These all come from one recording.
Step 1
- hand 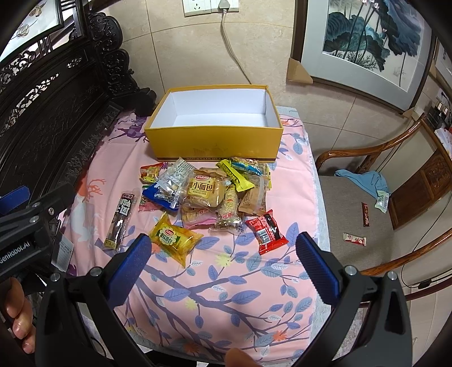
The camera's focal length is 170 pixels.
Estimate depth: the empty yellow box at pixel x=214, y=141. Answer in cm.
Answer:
39.0 cm
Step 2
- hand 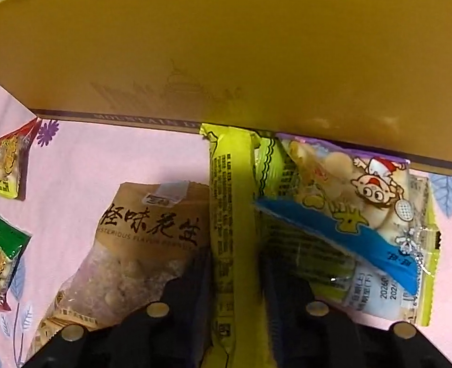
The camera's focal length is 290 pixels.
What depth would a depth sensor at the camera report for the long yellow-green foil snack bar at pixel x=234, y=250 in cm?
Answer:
11.3 cm
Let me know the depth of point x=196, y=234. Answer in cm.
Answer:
12.5 cm
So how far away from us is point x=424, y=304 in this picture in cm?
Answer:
10.6 cm
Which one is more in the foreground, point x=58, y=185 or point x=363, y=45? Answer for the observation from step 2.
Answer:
Point x=363, y=45
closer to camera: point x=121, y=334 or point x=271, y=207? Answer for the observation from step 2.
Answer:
Point x=121, y=334
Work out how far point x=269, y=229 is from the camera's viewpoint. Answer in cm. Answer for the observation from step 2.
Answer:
12.1 cm
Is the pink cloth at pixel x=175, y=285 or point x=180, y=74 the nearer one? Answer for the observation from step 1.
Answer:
The pink cloth at pixel x=175, y=285
